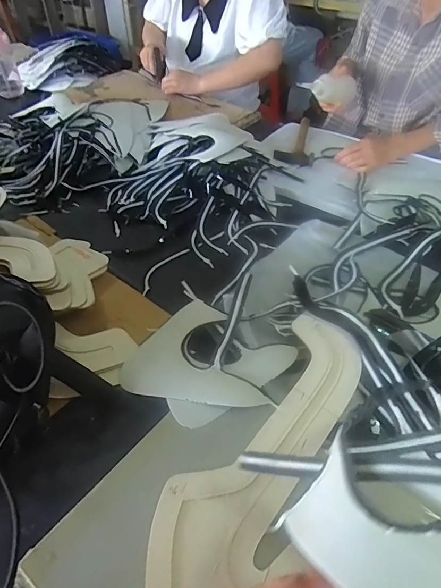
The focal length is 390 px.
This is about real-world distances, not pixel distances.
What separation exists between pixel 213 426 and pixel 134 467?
0.317 ft

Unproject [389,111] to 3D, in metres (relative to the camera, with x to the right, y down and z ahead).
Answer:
(0.413, -0.445, 0.961)

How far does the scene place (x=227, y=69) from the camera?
1139mm

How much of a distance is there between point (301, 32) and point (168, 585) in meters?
2.580

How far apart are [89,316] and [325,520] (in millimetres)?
440

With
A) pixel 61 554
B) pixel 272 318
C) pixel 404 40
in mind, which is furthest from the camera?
pixel 404 40

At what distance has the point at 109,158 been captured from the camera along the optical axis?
92.7 centimetres

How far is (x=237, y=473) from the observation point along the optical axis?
0.415 metres

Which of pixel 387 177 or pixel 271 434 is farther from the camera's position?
pixel 387 177

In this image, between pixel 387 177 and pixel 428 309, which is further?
pixel 387 177

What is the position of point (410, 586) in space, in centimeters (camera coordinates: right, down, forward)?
(10.5, 16.2, 21.8)

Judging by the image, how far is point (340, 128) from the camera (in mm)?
1132

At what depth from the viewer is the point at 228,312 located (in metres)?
0.582

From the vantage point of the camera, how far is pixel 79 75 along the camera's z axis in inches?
50.29

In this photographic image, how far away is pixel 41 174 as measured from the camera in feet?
2.828

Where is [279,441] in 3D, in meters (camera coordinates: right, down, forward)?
(0.066, 0.165, 0.442)

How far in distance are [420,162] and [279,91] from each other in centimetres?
186.2

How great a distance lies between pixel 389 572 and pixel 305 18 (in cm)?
262.4

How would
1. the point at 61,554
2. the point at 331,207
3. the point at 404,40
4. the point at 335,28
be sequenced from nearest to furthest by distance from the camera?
1. the point at 61,554
2. the point at 331,207
3. the point at 404,40
4. the point at 335,28

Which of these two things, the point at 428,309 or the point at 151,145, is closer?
the point at 428,309

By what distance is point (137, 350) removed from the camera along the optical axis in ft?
1.796

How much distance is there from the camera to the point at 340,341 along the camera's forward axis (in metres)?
0.539

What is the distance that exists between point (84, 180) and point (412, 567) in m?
0.878
